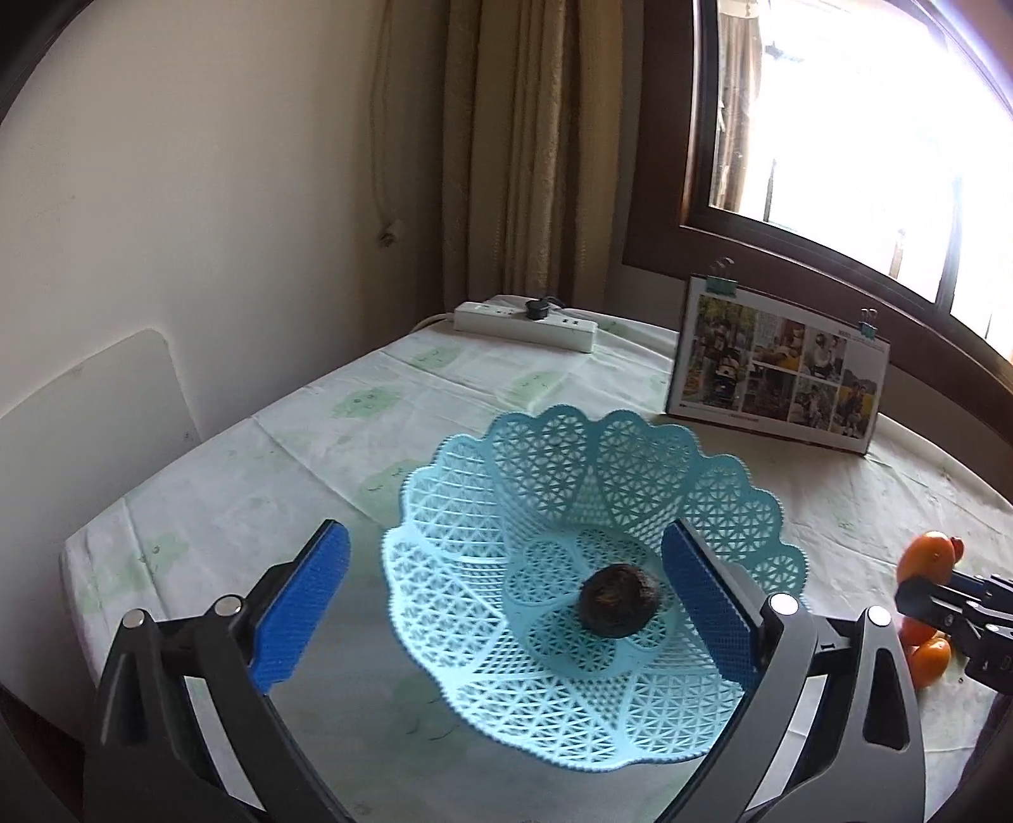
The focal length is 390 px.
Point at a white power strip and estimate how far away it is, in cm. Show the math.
Location: (480, 318)
Edge pixels: (454, 311), (595, 336)
Size in pixels = sqrt((595 - 454)**2 + (336 - 311)**2) = 143 px
True size ~ 18.7 cm
Distance from the camera = focal length * true size / size in pixels = 390 * 18.7 / 143 = 51.0 cm
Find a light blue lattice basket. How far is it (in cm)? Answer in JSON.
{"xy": [515, 515], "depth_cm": 23.7}
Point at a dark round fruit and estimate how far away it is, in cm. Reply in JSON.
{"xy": [617, 601], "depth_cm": 16.4}
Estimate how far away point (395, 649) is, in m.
0.165
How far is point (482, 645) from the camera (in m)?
0.160
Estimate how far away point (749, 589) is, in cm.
6.9
